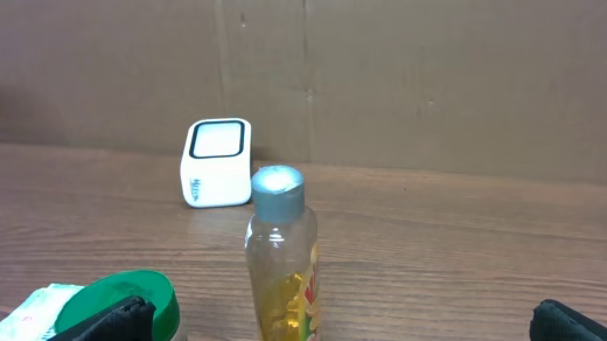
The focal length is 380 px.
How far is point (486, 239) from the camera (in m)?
0.451
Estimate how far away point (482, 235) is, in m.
0.459
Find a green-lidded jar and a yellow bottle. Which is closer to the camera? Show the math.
Green-lidded jar: at (146, 284), depth: about 25.3 cm
Yellow bottle: at (283, 231), depth: about 22.5 cm
Depths: 22.5 < 25.3
Closer: yellow bottle
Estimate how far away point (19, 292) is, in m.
0.362
